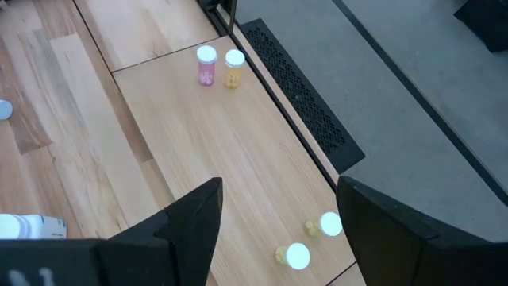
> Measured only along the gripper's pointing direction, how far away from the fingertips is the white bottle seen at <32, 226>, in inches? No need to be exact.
5 inches
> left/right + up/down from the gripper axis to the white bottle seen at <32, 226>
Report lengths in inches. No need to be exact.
10 inches left, 5 inches down
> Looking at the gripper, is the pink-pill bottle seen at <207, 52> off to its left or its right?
left
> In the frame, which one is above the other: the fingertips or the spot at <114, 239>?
the fingertips
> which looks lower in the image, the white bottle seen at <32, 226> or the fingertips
the white bottle seen at <32, 226>
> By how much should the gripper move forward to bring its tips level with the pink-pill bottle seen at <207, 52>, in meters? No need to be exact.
0.28 meters
